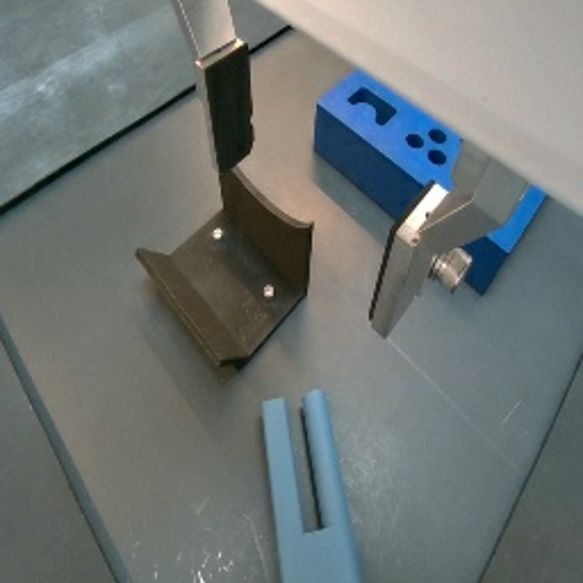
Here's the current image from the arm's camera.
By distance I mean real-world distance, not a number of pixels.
Q: Between the spot at (297, 274) and the spot at (117, 401), what's the distance?
A: 17.6 cm.
Q: How far is it from the spot at (301, 345) over to the fixture at (228, 278)?
A: 8.6 cm.
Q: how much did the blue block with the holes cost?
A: i can't tell its price from the photo.
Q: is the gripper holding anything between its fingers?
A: no, nothing
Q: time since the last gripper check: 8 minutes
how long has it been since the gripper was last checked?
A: it's been 8 minutes since the last check.
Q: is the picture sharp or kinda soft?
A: a bit soft and grainy
Q: Estimate the camera's range to the spot at (297, 274).
A: 33.1 cm.
Q: Need depth of the fixture at (228, 278) from the camera.
A: 34.4 cm.
